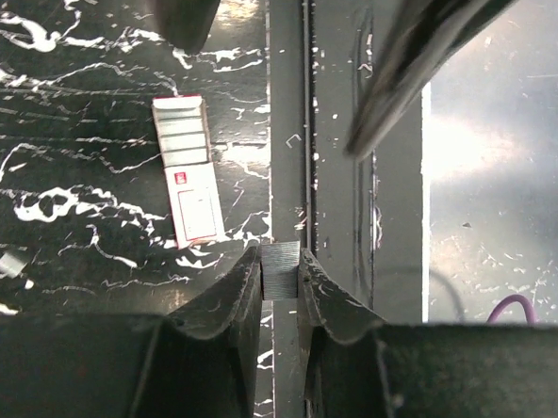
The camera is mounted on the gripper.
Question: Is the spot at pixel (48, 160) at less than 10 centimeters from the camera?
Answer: No

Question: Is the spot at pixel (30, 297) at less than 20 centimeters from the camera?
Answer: No

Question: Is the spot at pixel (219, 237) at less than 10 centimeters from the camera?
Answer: No

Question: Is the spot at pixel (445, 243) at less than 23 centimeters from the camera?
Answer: No

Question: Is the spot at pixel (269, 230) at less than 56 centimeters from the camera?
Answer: Yes

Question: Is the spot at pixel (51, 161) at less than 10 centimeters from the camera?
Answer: No

